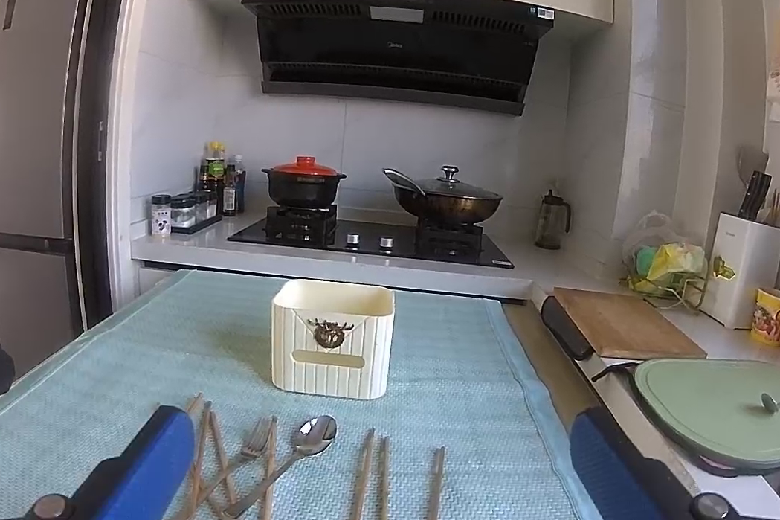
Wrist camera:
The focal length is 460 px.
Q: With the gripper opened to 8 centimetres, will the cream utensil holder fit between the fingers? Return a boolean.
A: False
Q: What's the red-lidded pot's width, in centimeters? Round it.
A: Around 20 centimetres.
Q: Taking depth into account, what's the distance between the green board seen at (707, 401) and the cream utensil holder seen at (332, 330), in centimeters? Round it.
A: Around 51 centimetres.
